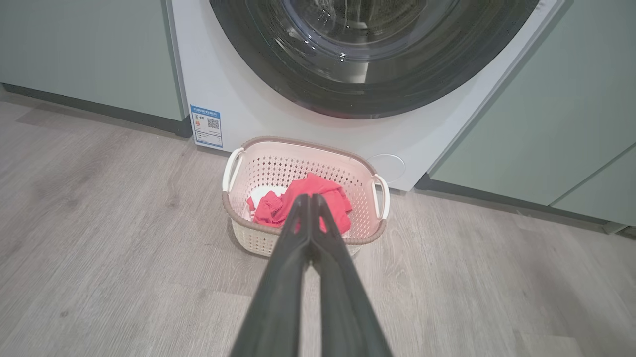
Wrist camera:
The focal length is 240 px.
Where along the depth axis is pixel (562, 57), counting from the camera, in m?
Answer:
0.422 metres
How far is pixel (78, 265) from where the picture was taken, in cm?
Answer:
43.2 centimetres
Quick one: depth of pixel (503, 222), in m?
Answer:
0.776 metres
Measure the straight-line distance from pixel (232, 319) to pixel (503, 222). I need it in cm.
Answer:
84.0 centimetres
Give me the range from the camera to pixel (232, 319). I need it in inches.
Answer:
17.0 inches
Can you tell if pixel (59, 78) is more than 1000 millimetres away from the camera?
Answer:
nope
